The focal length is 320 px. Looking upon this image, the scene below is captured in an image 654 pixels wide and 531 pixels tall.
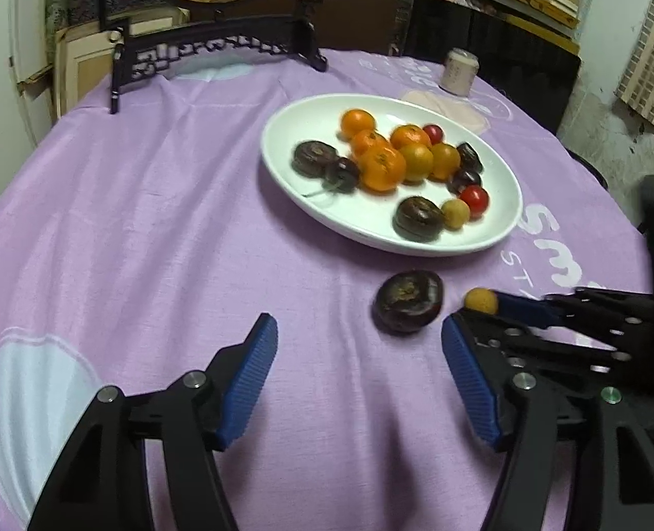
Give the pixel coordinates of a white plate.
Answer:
(296, 197)

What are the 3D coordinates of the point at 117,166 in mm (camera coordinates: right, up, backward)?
(-222, 96, -267)

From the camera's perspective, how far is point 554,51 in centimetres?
93.5

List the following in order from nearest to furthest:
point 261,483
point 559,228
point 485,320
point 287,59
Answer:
point 261,483 < point 485,320 < point 559,228 < point 287,59

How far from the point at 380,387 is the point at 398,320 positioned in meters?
0.042

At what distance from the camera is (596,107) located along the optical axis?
101.2 centimetres

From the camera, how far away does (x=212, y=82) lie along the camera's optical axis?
0.428 meters

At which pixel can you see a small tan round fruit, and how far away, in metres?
(481, 300), 0.187 metres

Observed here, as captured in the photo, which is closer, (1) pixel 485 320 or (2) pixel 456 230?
(1) pixel 485 320

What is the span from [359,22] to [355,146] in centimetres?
105.6

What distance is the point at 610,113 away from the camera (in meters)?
0.939

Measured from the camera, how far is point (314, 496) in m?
0.128

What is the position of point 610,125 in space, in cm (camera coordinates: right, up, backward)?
(138.3, 65.9, -96.2)

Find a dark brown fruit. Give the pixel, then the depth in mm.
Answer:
[408, 302], 183 mm

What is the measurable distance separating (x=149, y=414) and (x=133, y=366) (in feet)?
0.348

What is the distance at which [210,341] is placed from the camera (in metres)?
0.174

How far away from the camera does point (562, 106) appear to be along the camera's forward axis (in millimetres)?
1152

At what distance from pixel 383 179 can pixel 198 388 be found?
0.727 feet

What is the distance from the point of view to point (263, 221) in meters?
0.242

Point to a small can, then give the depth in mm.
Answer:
(457,71), 485 mm

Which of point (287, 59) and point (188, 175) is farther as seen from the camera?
point (287, 59)
